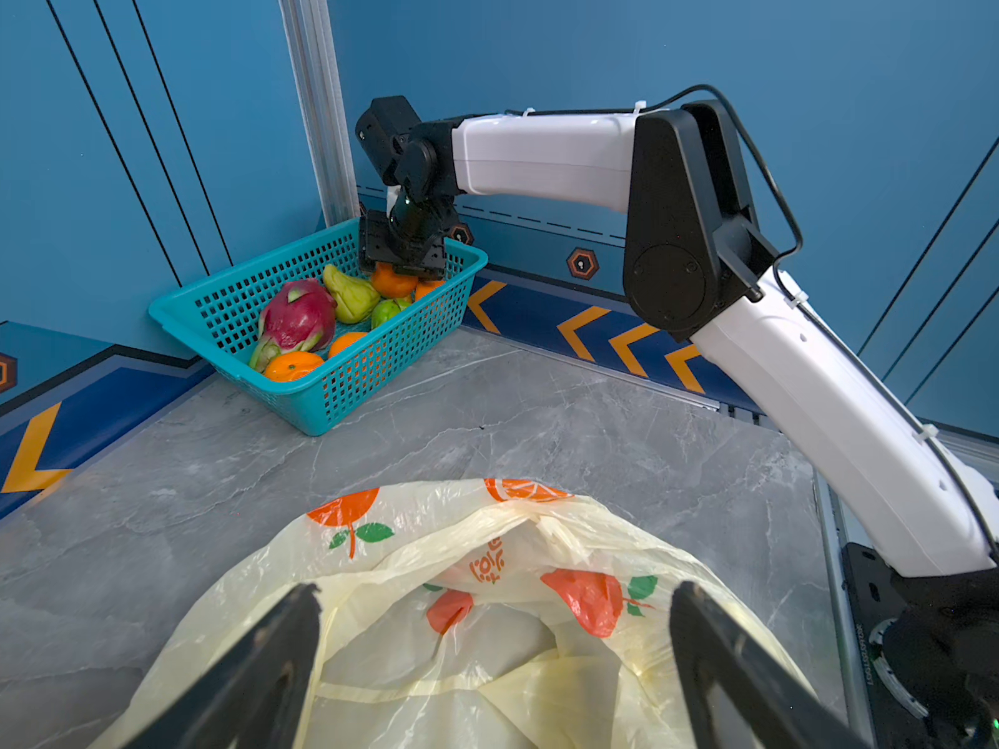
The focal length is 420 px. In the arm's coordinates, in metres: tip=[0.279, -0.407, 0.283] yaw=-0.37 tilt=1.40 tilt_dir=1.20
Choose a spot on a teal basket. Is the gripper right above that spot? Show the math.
Teal basket: at (366, 370)
Spot straight below the gripper: below the image
Error right in the image ≈ -0.140 m
Error up in the image ≈ 0.342 m
Image right, in the arm's axes = (cos(yaw), sin(yaw)) = (cos(-0.37), sin(-0.37)) = (0.932, -0.362)
Image up, in the arm's axes = (-sin(yaw), cos(yaw)) = (0.362, 0.932)
Move = error right × image right + error up × image up = -0.140 × (0.932, -0.362) + 0.342 × (0.362, 0.932) = (-0.007, 0.369) m
New position = tip + move = (0.279, -0.407) + (-0.007, 0.369) = (0.272, -0.038) m
Length of the move = √((-0.007)² + 0.369²) = 0.369 m
Lined up (within 0.02 m)? 0.369 ≥ 0.02, so no
